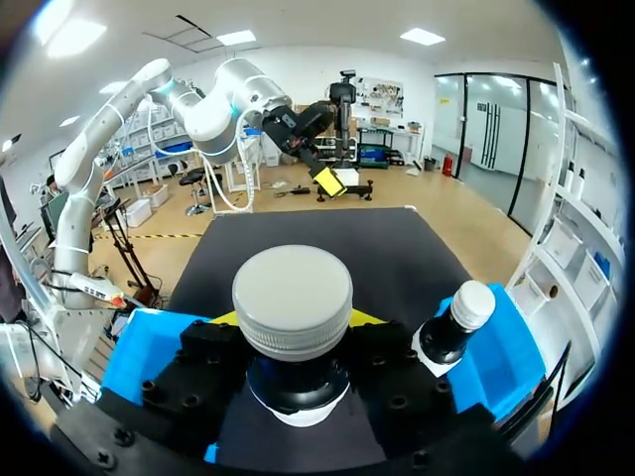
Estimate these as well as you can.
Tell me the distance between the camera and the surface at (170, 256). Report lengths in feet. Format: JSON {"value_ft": 5.2}
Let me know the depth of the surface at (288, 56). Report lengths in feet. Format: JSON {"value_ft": 9.6}
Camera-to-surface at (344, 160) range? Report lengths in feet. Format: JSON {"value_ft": 7.9}
